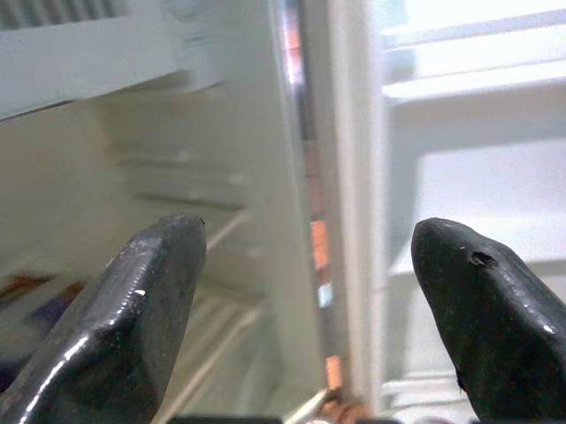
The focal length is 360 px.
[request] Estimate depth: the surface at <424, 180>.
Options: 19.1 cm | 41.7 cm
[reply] 41.7 cm
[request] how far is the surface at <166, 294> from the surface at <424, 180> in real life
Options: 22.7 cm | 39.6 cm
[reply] 39.6 cm
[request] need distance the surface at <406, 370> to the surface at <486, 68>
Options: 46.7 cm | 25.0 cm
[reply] 46.7 cm
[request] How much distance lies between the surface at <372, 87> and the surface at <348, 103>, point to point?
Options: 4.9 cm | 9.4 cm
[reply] 4.9 cm
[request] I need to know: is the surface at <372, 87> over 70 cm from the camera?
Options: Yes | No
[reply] No
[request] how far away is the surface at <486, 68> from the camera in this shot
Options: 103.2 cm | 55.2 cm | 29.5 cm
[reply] 29.5 cm
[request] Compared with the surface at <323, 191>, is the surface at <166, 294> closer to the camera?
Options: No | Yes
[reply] Yes
